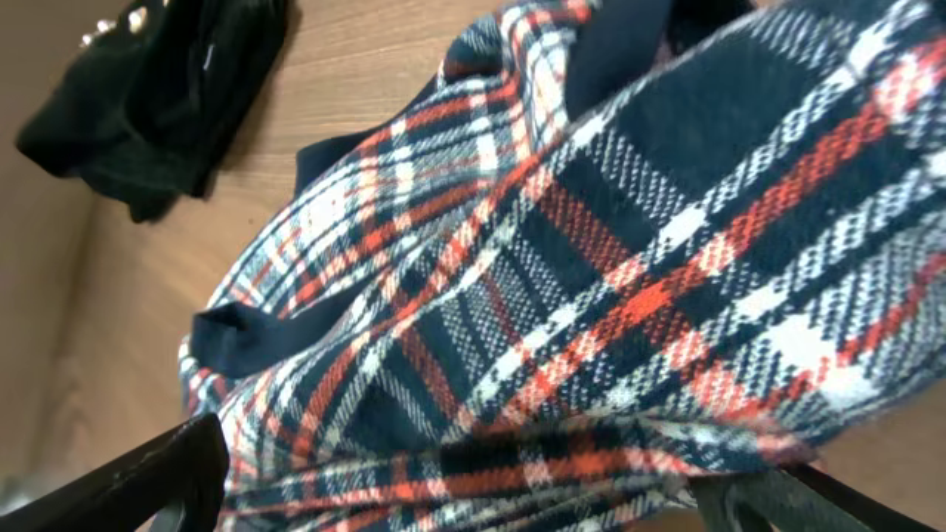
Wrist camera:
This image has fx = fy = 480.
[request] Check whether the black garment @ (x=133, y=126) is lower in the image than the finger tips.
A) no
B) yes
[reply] A
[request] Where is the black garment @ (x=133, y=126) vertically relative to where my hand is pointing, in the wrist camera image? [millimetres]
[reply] Up: 19 millimeters
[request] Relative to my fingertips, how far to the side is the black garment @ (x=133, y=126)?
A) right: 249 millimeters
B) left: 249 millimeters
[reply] B
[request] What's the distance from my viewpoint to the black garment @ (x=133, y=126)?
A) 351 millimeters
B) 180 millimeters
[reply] A
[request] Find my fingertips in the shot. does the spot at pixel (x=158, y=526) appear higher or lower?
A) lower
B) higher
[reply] A
